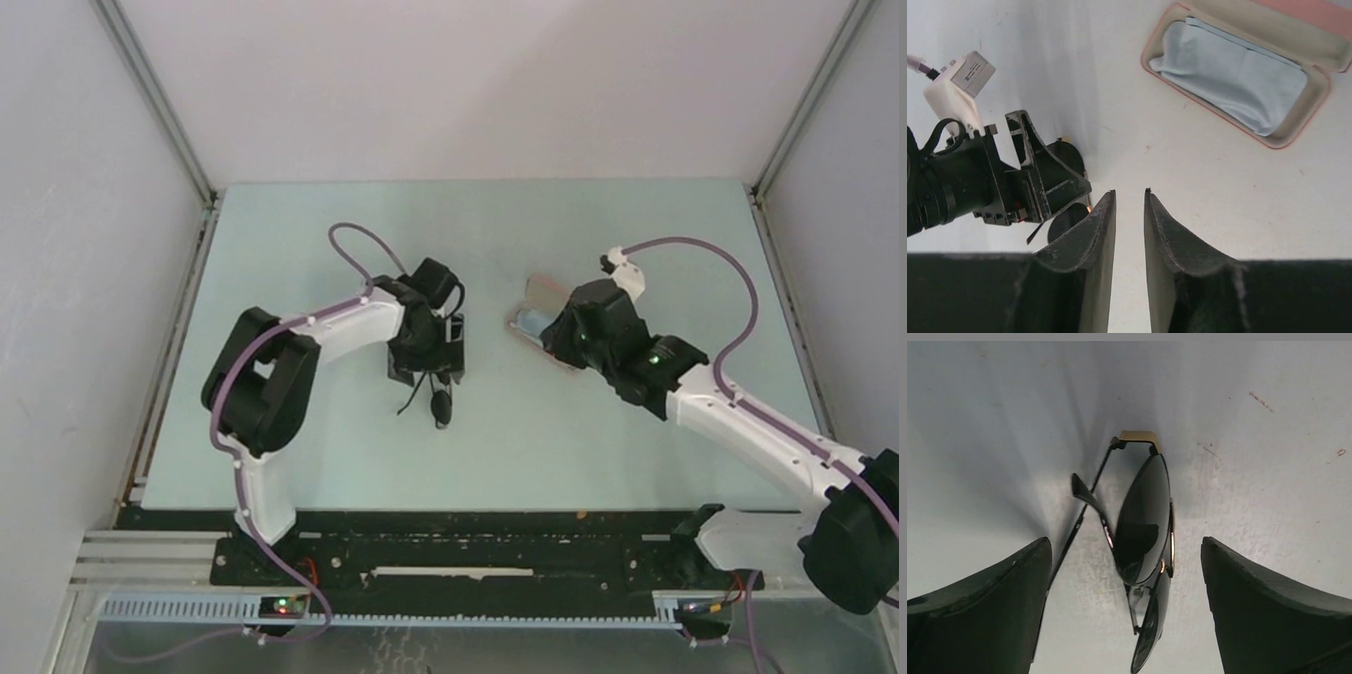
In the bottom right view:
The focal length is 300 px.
### How far would my fingertips travel in a straight line to get to the sunglasses at <1142, 521>?
A) 6 cm
B) 3 cm
B) 3 cm

